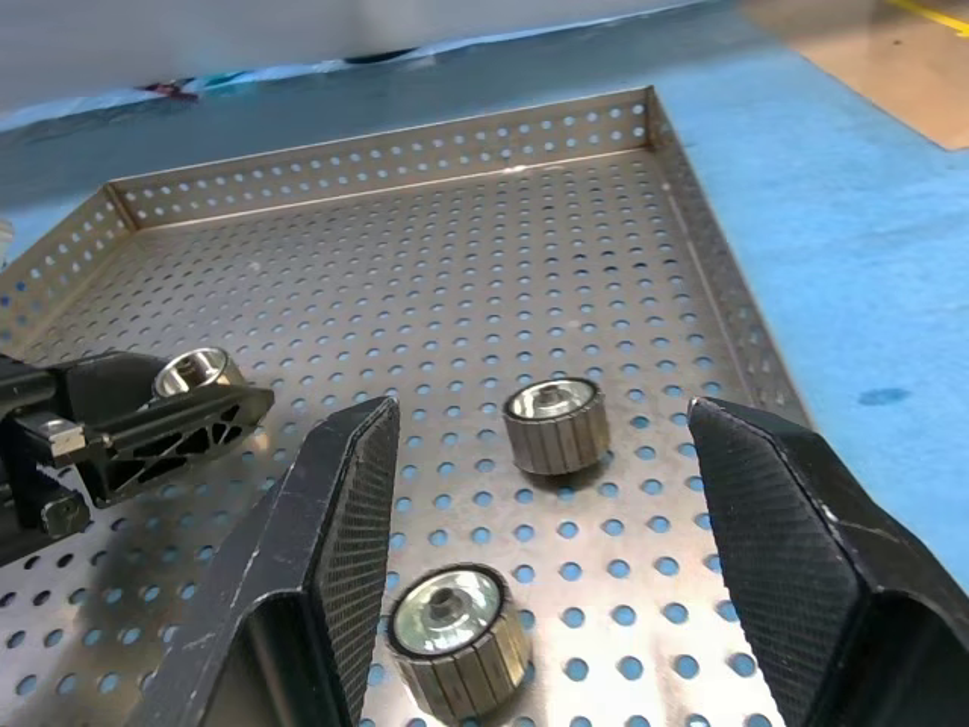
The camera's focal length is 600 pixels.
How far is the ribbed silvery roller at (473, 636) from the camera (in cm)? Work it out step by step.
Physical size ≈ 3.3 cm
Endpoints: (399, 665), (519, 619)
Size in pixels = √((519 - 399)² + (665 - 619)²) = 129 px
Distance = focal length × physical size / size in pixels = 600 × 3.3 / 129 = 15.3 cm
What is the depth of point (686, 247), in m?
0.30
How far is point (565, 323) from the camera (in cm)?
27.5
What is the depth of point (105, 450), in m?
0.19
